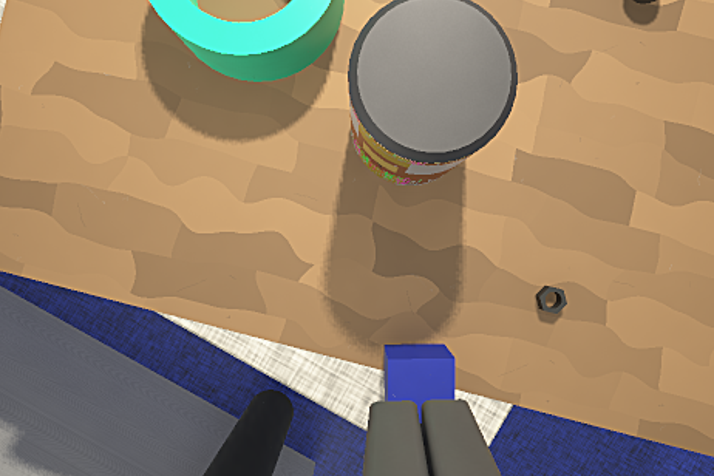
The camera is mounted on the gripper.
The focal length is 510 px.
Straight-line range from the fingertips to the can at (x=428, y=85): 15.7 cm.
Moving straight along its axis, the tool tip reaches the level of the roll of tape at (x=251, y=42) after 20.7 cm.
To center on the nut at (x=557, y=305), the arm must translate right.
